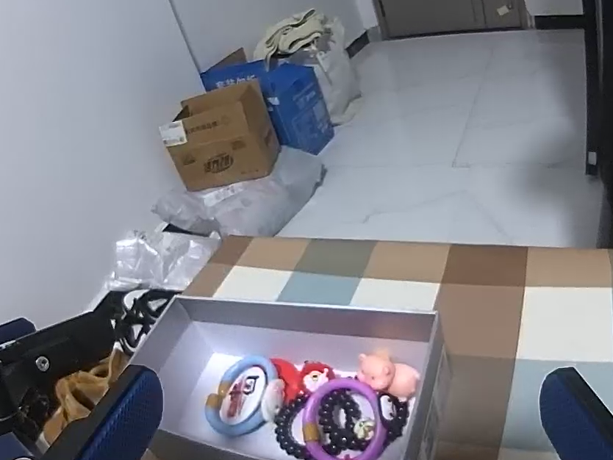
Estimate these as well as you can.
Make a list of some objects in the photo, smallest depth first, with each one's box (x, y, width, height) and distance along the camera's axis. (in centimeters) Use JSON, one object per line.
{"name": "pink pig toy", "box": [356, 351, 64, 49], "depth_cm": 23.9}
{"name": "blue ring", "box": [205, 356, 73, 81], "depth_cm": 25.6}
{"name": "red toy figurine", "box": [261, 357, 74, 65], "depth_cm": 28.1}
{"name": "clear plastic bag", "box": [106, 226, 114, 65], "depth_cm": 106.2}
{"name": "brown cardboard box", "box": [160, 81, 120, 110], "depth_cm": 111.2}
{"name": "clear plastic bag", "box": [154, 147, 169, 89], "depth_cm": 112.9}
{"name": "blue cardboard box", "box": [201, 61, 133, 93], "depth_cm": 135.1}

